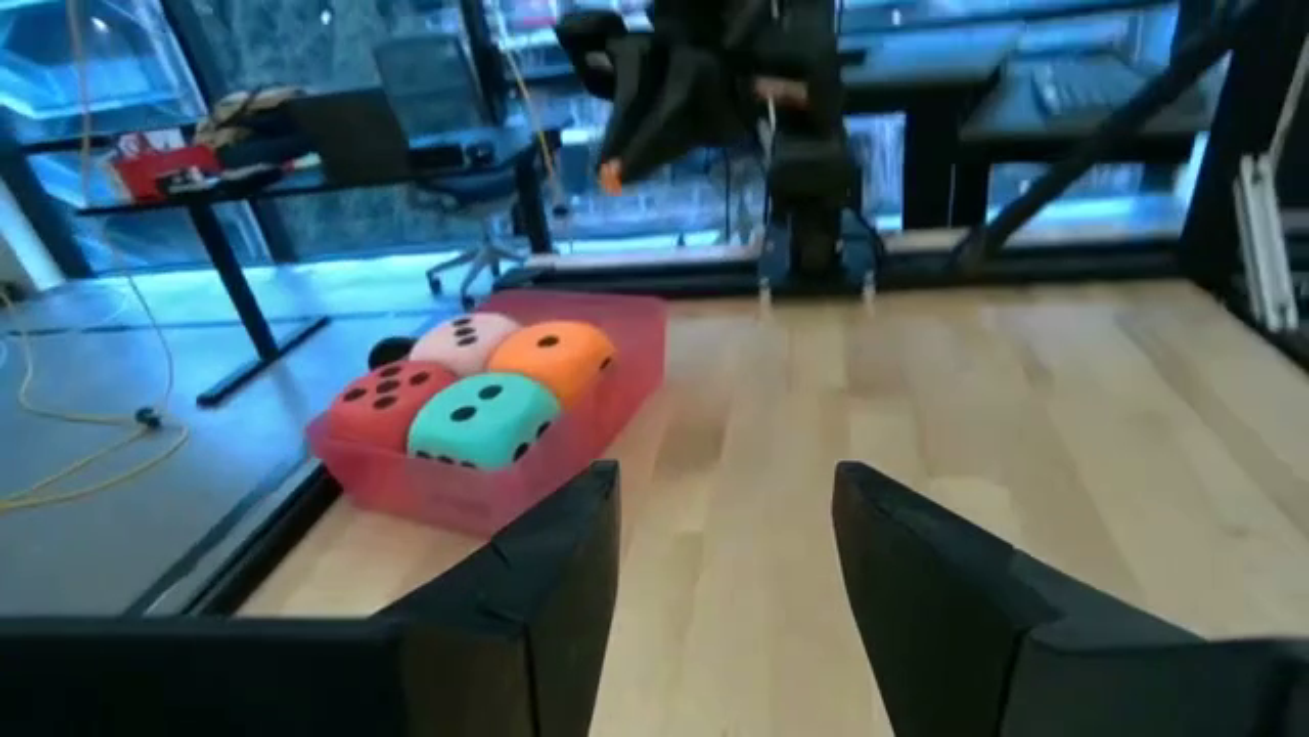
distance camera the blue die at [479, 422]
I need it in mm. 411 mm.
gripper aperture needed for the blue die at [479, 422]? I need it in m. 0.080 m.
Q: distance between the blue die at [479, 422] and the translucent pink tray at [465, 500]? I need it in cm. 5.2 cm.
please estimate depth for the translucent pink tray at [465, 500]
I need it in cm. 41.9 cm.
